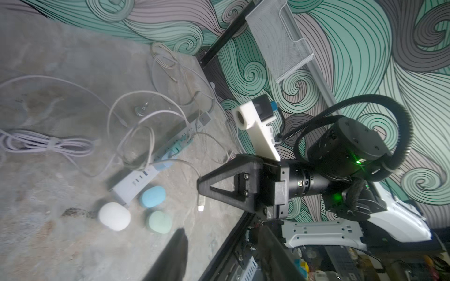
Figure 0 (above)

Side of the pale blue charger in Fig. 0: left.
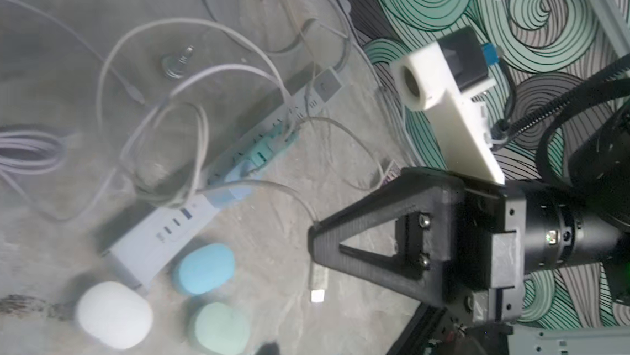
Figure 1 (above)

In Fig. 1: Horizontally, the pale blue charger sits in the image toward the left.
